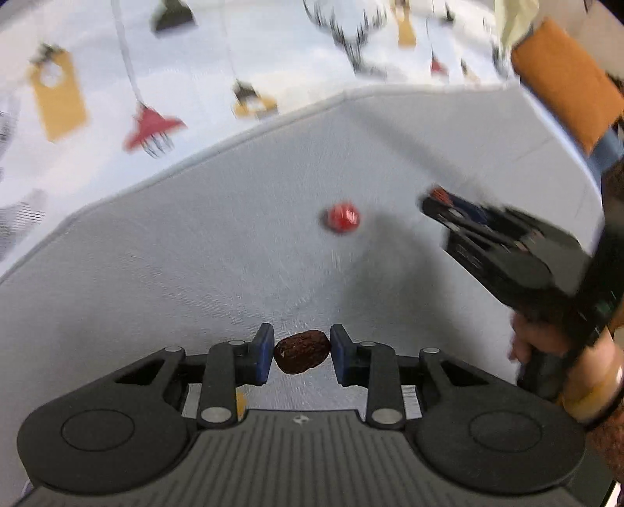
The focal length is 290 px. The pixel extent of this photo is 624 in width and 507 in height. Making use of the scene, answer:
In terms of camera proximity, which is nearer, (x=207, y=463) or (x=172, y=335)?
(x=207, y=463)

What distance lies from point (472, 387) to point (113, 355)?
0.24 metres

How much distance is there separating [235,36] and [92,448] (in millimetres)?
423

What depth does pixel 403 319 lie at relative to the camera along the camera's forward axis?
24.9cm

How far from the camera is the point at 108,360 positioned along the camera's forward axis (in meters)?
0.19

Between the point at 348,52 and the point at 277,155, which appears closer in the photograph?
the point at 277,155

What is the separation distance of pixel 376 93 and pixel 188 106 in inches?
10.89

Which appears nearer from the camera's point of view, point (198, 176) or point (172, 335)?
point (172, 335)

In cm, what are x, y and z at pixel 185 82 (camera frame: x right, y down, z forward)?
(-14.8, -22.1, 29.0)

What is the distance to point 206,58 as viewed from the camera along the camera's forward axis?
291 millimetres

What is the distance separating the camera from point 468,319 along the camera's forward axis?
0.26 meters

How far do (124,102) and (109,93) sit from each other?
26mm

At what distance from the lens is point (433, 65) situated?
1.613 ft

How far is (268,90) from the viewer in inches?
13.39

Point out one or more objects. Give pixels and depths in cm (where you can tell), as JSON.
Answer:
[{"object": "red fruit", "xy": [342, 217], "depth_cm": 27.3}, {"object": "small yellow fruit", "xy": [241, 402]}, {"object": "grey worktop", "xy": [195, 273], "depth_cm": 23.5}, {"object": "dark date", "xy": [301, 352], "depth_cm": 13.0}]

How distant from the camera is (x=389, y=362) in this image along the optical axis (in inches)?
3.45

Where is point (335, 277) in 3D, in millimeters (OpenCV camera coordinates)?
(28, 16, 256)

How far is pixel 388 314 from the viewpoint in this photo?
24.9 centimetres
